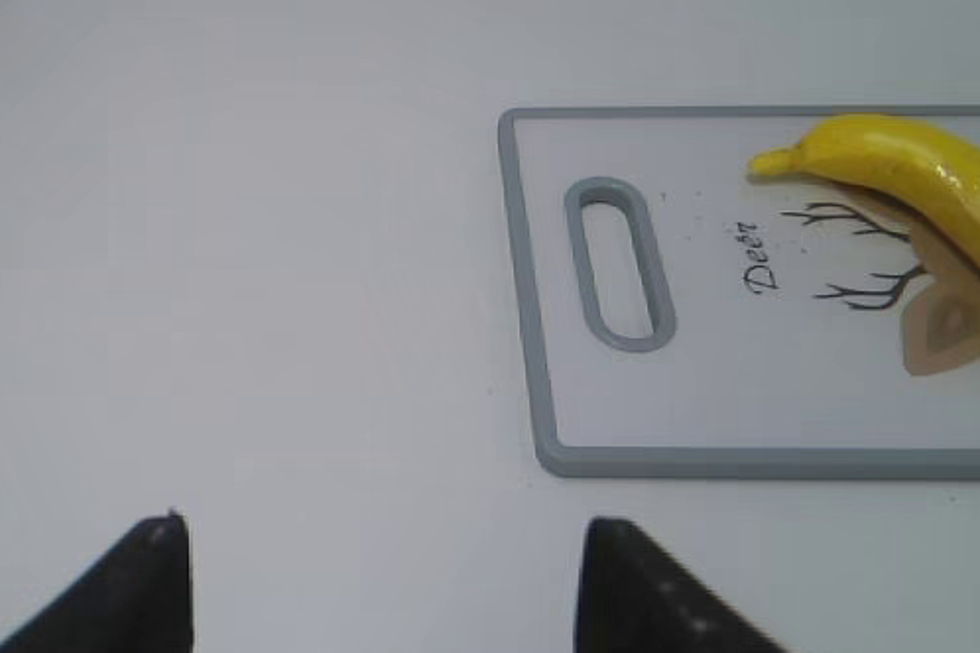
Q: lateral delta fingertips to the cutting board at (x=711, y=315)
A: 15.1 centimetres right
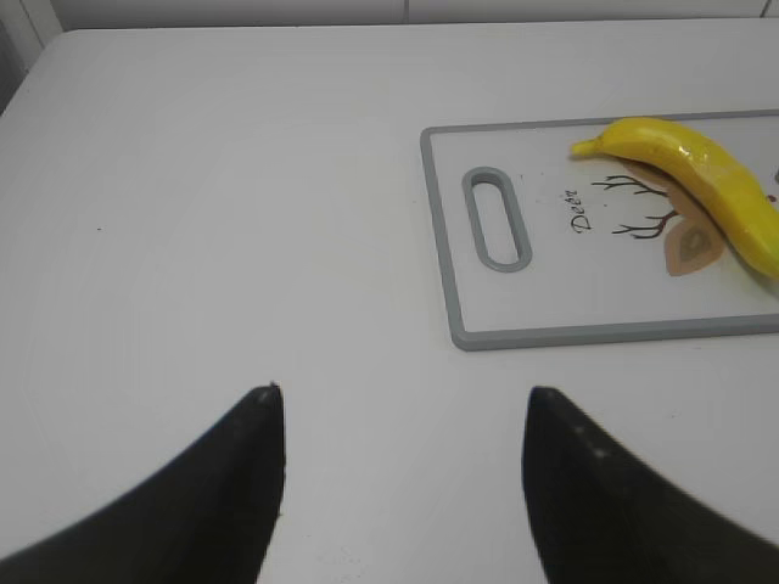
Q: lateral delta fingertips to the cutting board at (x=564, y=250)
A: 12.1 centimetres right
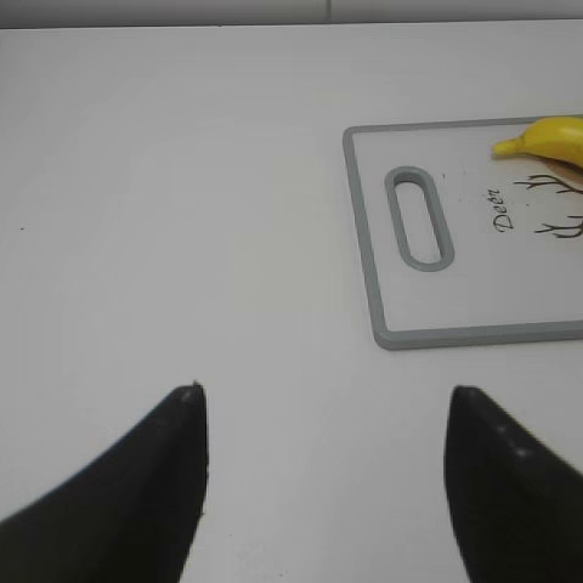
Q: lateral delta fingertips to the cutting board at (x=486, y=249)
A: 12.1 centimetres right
